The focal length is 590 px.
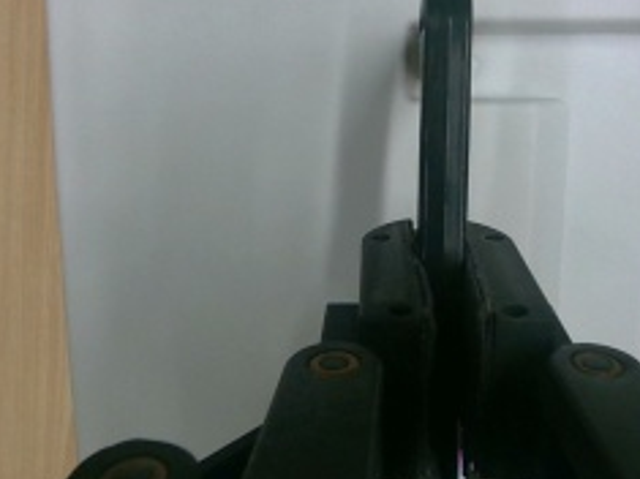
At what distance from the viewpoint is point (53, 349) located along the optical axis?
337 mm

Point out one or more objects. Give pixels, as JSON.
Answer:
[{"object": "black carrying handle", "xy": [445, 118]}]

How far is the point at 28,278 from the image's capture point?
0.334 metres

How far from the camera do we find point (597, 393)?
0.064 meters

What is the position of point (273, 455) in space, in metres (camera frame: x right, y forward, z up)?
(-0.004, 0.059, -0.022)

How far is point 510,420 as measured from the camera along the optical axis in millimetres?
74

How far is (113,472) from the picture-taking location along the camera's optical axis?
0.061 meters

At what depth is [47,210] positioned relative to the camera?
0.328 metres

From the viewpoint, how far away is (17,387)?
1.125 ft

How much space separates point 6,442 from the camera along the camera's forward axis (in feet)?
1.142
